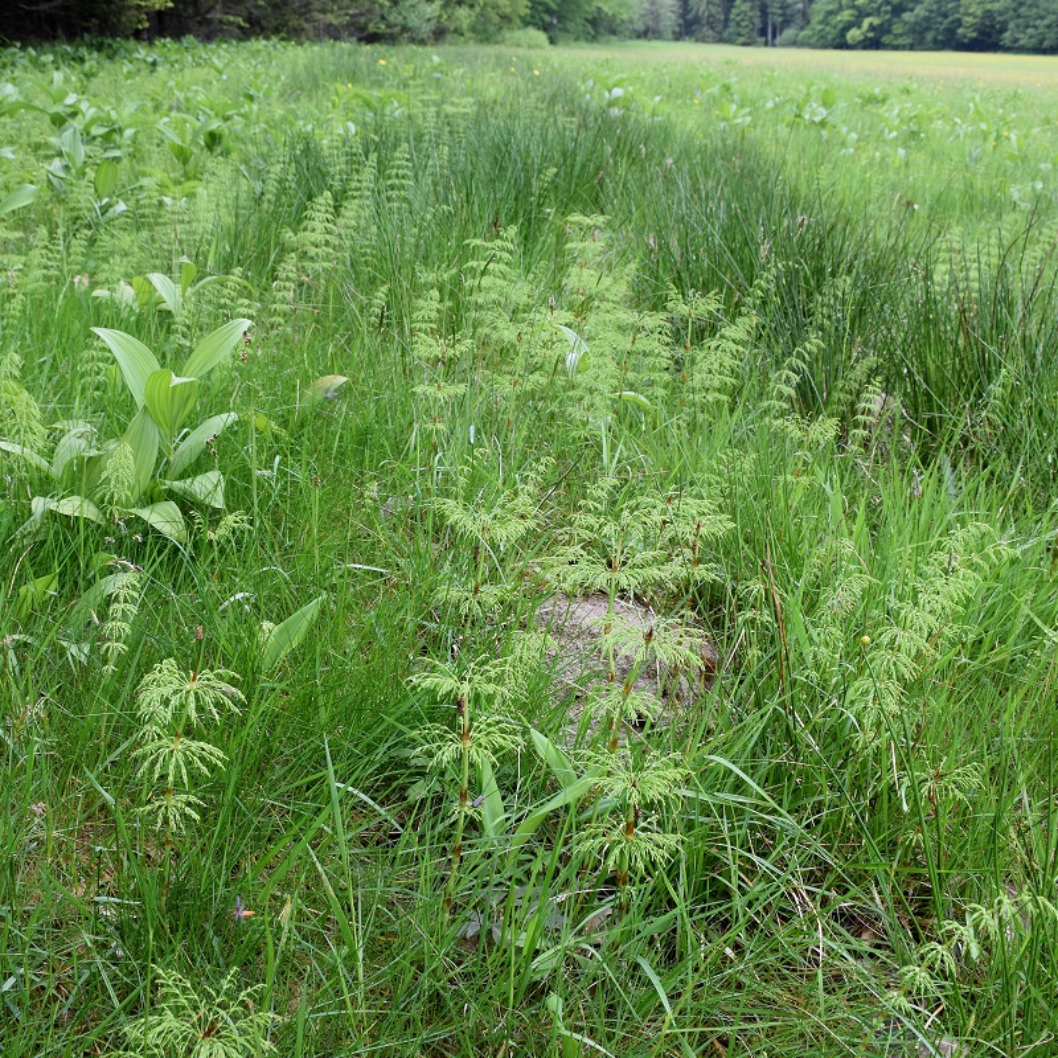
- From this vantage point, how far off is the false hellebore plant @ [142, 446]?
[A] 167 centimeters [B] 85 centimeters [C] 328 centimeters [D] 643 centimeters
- [A]
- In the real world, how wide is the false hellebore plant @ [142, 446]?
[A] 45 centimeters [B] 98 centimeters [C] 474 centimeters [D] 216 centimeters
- [A]
